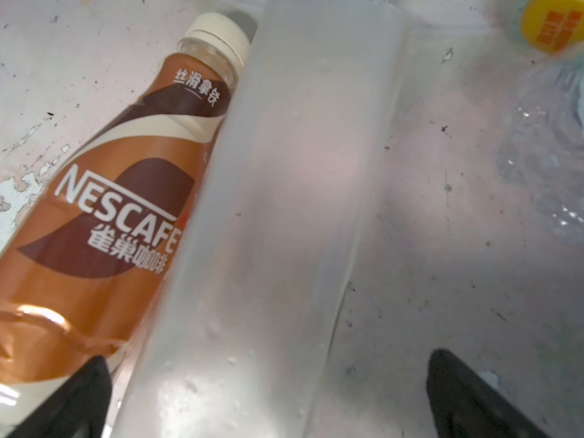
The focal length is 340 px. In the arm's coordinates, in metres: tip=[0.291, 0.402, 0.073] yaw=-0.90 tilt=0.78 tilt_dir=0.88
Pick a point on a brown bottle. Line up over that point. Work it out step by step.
Brown bottle: at (59, 306)
Where the gripper would land: (264, 368)
Gap right in the picture: about -0.064 m
Gap up in the picture: about 0.016 m
Picture right, in the arm's axes = (cos(yaw), sin(yaw)) = (cos(-0.90), sin(-0.90)) = (0.622, -0.783)
Picture up, in the arm's axes = (-sin(yaw), cos(yaw)) = (0.783, 0.622)
Move = gap right * picture right + gap up * picture up = -0.064 * (0.622, -0.783) + 0.016 * (0.783, 0.622) = (-0.027, 0.060) m
Target = tip + move = (0.291, 0.402) + (-0.027, 0.060) = (0.264, 0.462) m
Length of the move = sqrt((-0.027)^2 + 0.060^2) = 0.066 m
Lined up before the move (within 0.02 m)? 0.066 >= 0.02, so no
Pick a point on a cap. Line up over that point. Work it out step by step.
Cap: at (581, 0)
Where the gripper would land: (264, 368)
Gap right in the picture: about 0.113 m
Gap up in the picture: about 0.112 m
Picture right, in the arm's axes = (cos(yaw), sin(yaw)) = (cos(-0.90), sin(-0.90)) = (0.622, -0.783)
Picture up, in the arm's axes = (-sin(yaw), cos(yaw)) = (0.783, 0.622)
Move = gap right * picture right + gap up * picture up = 0.113 * (0.622, -0.783) + 0.112 * (0.783, 0.622) = (0.158, -0.019) m
Target = tip + move = (0.291, 0.402) + (0.158, -0.019) = (0.449, 0.383) m
Length of the move = sqrt(0.158^2 + (-0.019)^2) = 0.159 m
Lined up before the move (within 0.02 m)? 0.159 >= 0.02, so no
